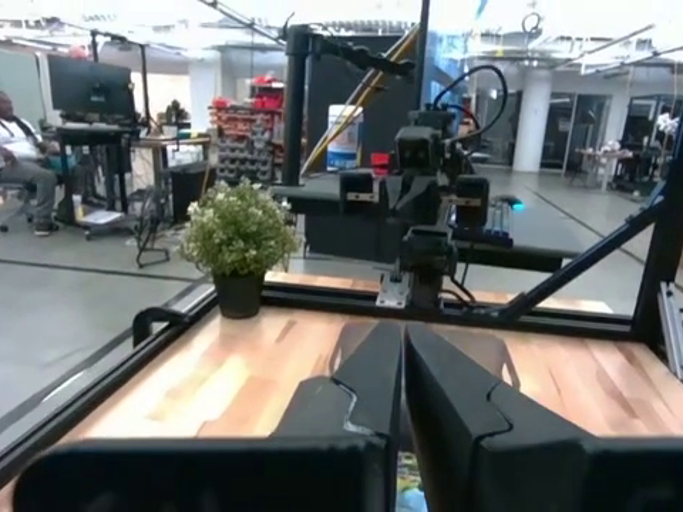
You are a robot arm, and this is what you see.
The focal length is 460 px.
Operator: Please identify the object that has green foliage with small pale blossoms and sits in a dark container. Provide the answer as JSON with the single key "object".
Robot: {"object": "potted plant"}
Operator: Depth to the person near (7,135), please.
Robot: 3.78m
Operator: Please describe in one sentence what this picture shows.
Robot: The picture shows a robot gripper's dark jaws above a light work surface with a potted plant at its edge, black mechanical equipment beyond it, and a large open workspace in the background where a person is seated at the left.
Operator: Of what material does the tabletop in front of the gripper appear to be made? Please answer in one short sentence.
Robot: The tabletop appears to be made of wood.
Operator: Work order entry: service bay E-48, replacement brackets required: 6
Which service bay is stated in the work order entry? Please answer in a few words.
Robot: Service bay E-48
